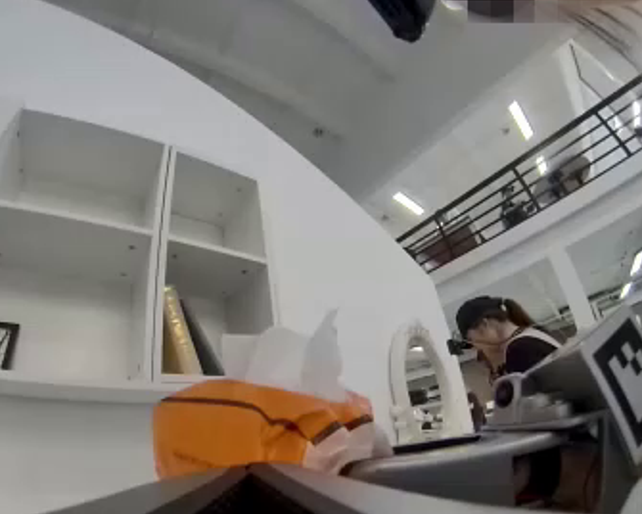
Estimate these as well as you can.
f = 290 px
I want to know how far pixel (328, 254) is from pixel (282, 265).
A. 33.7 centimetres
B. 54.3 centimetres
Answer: A. 33.7 centimetres
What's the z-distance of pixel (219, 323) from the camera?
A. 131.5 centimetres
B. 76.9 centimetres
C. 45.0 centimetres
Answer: B. 76.9 centimetres
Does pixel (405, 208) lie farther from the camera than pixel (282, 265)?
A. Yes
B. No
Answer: A. Yes
